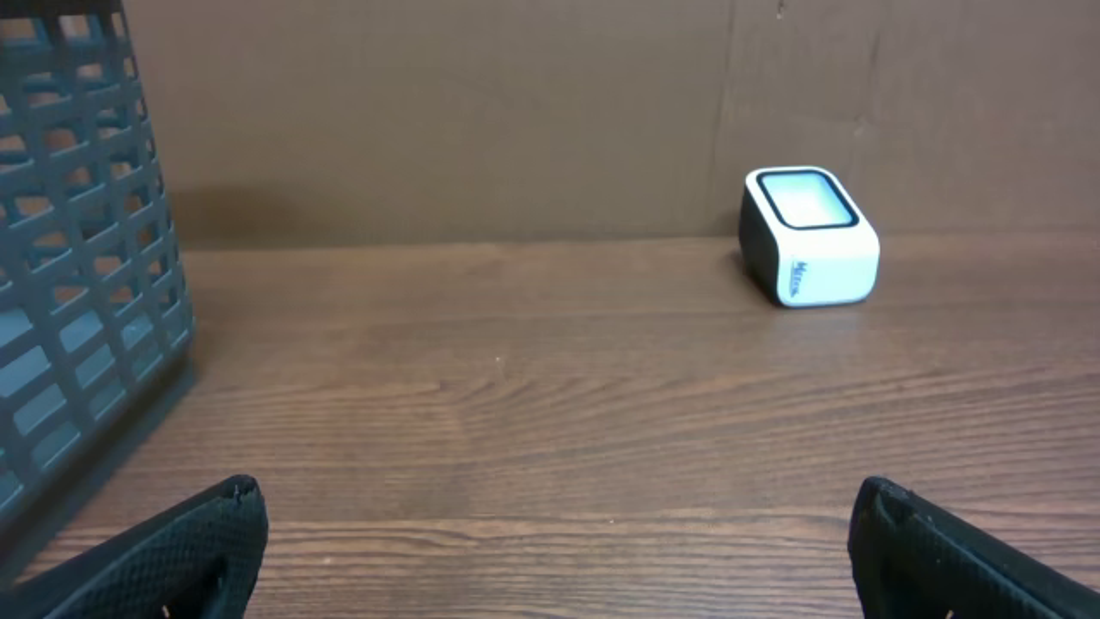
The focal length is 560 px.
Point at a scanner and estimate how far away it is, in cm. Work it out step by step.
Position in the image: (808, 236)
Edge pixels: (739, 240), (875, 233)
Size in pixels = sqrt((875 - 739)^2 + (240 - 233)^2) = 136 px
True size: about 11.4 cm
Distance from the camera = focal length * true size / size in pixels = 560 * 11.4 / 136 = 46.9 cm
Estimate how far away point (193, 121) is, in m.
0.58
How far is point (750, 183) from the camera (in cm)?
51.1
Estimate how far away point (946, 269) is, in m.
0.54
